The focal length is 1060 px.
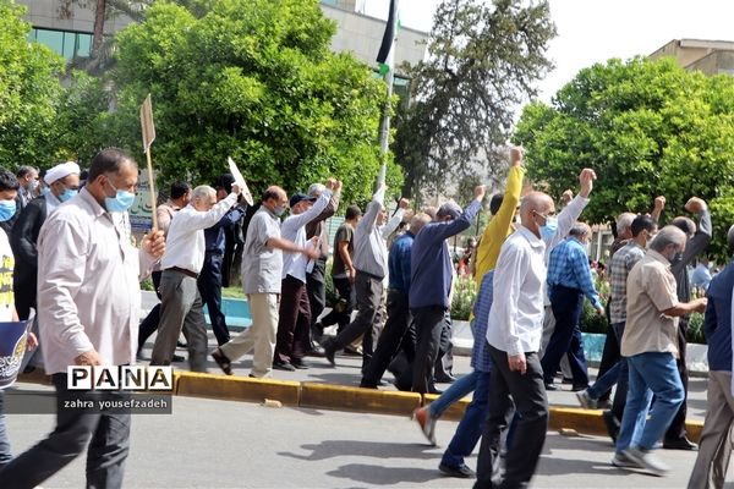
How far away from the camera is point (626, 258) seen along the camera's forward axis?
336 inches

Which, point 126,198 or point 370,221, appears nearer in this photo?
point 126,198

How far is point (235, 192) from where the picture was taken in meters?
8.69

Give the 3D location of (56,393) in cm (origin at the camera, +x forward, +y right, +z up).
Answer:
(466, -137, -65)

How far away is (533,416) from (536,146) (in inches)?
1127

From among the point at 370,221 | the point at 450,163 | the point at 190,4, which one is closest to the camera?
the point at 370,221

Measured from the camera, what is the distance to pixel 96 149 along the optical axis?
2861 cm

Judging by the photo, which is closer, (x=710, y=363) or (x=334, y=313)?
(x=710, y=363)

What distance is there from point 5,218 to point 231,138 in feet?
54.2

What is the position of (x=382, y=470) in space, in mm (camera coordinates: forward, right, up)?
(7133, 103, -1521)

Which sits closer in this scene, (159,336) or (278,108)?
(159,336)

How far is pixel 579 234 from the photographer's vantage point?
35.8ft

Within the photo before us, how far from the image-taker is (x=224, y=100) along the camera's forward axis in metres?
23.4

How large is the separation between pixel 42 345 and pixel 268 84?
1989 cm

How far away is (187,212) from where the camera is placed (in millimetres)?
8828

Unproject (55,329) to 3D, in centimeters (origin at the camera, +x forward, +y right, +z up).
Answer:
(454, -133, -36)

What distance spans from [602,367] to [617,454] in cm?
216

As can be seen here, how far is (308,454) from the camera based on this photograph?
7.39m

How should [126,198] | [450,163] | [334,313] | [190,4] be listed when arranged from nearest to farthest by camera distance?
[126,198] → [334,313] → [190,4] → [450,163]

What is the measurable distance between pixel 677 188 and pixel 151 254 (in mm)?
28313

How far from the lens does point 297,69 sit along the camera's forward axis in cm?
2394

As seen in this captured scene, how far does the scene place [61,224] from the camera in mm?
4633

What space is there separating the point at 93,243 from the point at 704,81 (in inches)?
1341
